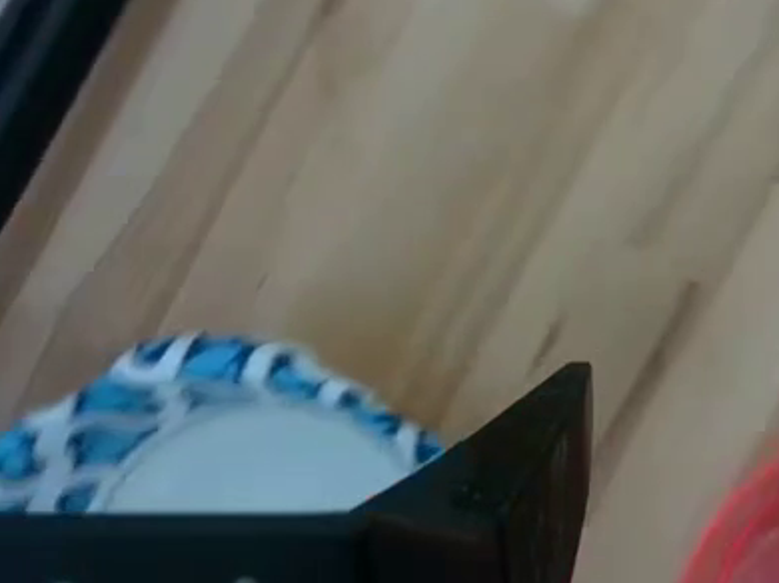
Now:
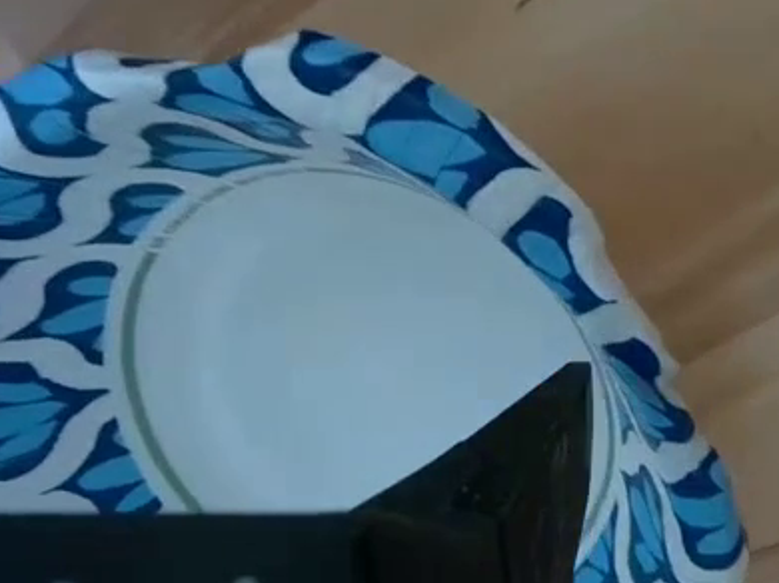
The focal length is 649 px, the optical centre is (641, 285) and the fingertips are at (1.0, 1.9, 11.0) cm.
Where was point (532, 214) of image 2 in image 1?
[277, 361]
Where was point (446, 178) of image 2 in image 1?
[229, 370]
